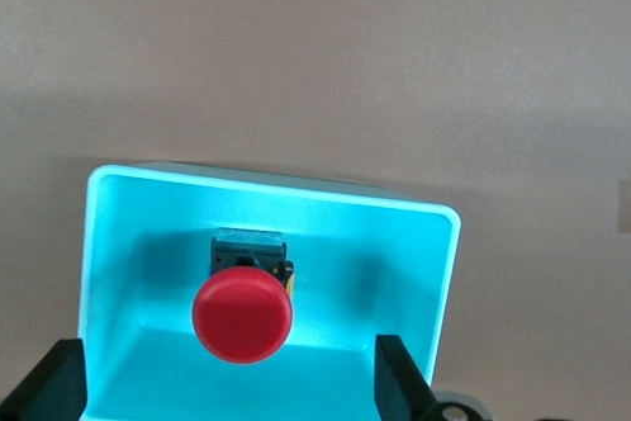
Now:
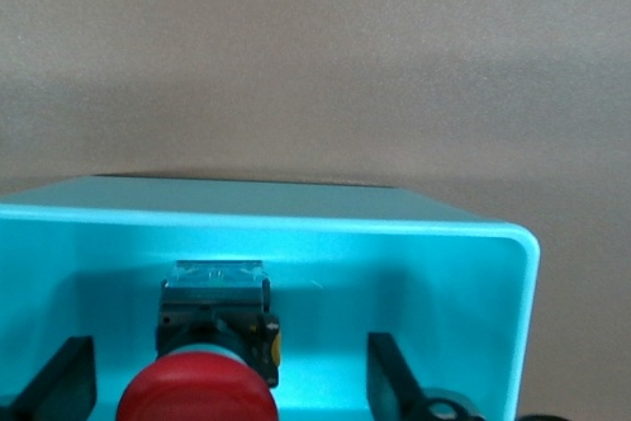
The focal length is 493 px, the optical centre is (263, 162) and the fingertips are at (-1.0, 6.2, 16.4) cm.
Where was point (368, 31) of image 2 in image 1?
[368, 76]
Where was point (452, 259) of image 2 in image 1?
[406, 232]
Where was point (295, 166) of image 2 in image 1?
[310, 166]
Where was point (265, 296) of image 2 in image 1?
[284, 251]
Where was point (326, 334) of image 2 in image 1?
[321, 292]
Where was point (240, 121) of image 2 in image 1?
[273, 131]
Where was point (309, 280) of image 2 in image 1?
[312, 250]
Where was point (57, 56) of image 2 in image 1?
[151, 76]
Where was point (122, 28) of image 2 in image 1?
[197, 61]
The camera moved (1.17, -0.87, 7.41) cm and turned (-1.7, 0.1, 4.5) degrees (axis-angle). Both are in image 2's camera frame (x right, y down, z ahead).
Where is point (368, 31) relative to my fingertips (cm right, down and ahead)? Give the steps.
Same point in image 1: (368, 76)
Lens distortion: small
With the camera's turn undone = (368, 76) rotated by (1.7, -0.1, -4.5) degrees = (360, 53)
Disparity in y = 53 - 31 = 22 px
Pixels from centre = 53 - 162 = -109 px
Depth = (focal length * move down - pixels from centre * move ahead) / disparity = (493 * (-0.87) - (-109) * 7.41) / 22 = (-428.91 - (-807.69)) / 22 = 378.78 / 22 = 17.2 cm
Right of the camera = (x - centre x) * depth / focal length = (368 - 263) * 17.2 / 493 = 3.7 cm
Down from the camera = (y - centre y) * depth / focal length = (31 - 162) * 17.2 / 493 = -4.6 cm
From the fingertips = (right, down, depth) - fingertips = (3.7, -4.6, 17.2) - (-1.0, 6.2, 16.4) = (4.7, -10.8, 0.8) cm
Between the fingers? no
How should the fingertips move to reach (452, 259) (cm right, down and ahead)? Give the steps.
Same point in image 1: (406, 232)
Lens distortion: small
With the camera's turn undone = (406, 232) rotated by (1.7, -0.1, -4.5) degrees = (409, 206)
Disparity in y = 206 - 259 = -53 px
Pixels from centre = 206 - 162 = 44 px
Depth = (focal length * move down - pixels from centre * move ahead) / disparity = (493 * (-0.87) - 44 * 7.41) / (-53) = (-428.91 - 326.04) / (-53) = -754.95 / (-53) = 14.2 cm
Right of the camera = (x - centre x) * depth / focal length = (452 - 263) * 14.2 / 493 = 5.4 cm
Down from the camera = (y - centre y) * depth / focal length = (259 - 162) * 14.2 / 493 = 2.8 cm
From the fingertips = (right, down, depth) - fingertips = (5.4, 2.8, 14.2) - (-1.0, 6.2, 16.4) = (6.4, -3.4, -2.2) cm
Between the fingers? no
